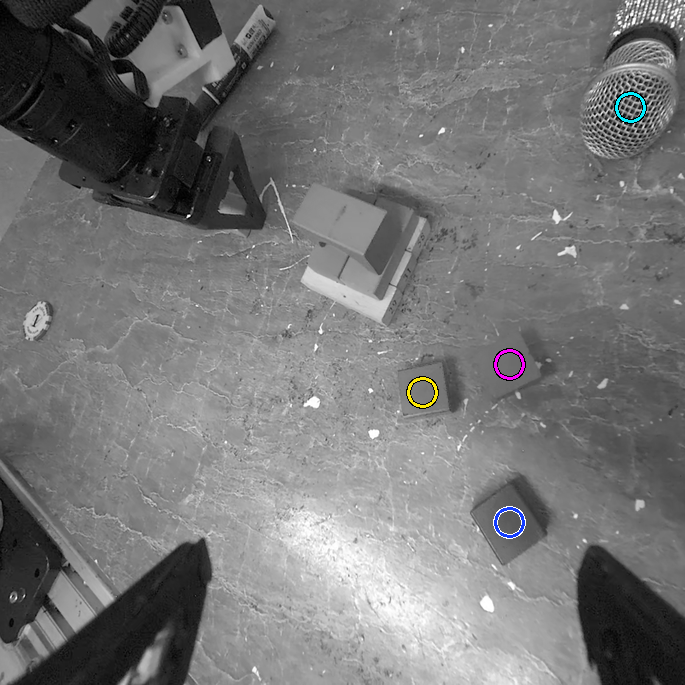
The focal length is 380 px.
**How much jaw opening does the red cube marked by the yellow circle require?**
3.3 cm.

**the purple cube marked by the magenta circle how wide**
3.1 cm.

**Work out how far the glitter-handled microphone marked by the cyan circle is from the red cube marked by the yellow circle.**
19.0 cm.

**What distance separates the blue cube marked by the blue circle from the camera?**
20.8 cm.

